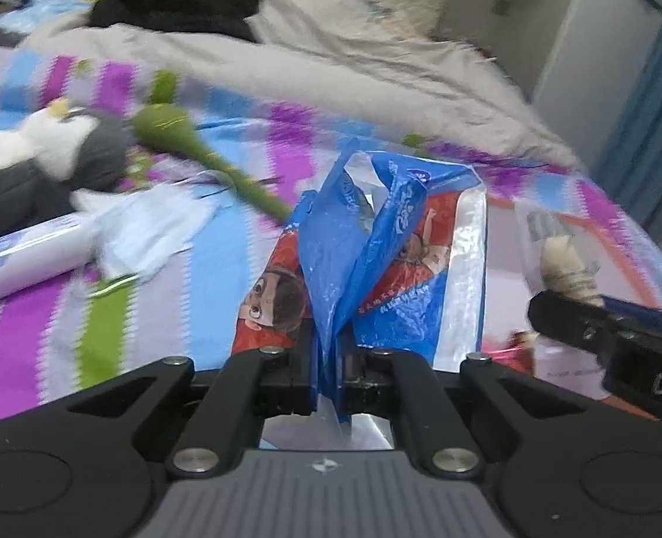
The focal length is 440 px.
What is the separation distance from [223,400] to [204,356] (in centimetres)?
33.4

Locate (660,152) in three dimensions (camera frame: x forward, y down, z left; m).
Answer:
(1.819, -0.576, -1.788)

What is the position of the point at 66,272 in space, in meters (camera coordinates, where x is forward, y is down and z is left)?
(0.428, 0.010, 0.295)

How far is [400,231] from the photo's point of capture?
16.3cm

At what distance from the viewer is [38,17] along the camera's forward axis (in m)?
0.99

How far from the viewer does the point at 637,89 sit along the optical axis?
1885 mm

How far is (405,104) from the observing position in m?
0.82

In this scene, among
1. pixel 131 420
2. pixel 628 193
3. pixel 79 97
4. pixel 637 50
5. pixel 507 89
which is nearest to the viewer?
pixel 131 420

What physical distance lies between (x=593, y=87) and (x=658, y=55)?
524mm

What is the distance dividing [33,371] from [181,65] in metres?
0.59

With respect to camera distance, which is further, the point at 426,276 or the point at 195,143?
the point at 195,143

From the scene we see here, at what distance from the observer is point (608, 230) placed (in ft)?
2.63

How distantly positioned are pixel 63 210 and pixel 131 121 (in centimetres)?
25.6

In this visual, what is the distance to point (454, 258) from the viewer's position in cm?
18.6

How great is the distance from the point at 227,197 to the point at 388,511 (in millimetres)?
577

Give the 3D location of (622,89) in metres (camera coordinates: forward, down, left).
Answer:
(1.898, -0.955, -1.639)

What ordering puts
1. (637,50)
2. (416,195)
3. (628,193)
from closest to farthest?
(416,195)
(637,50)
(628,193)

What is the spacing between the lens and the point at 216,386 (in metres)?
0.09

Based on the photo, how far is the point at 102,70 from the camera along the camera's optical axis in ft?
2.06

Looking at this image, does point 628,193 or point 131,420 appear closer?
point 131,420

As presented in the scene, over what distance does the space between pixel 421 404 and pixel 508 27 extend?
2.46 m

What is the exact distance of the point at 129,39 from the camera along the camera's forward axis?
0.69 metres

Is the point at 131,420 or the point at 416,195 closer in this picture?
the point at 131,420
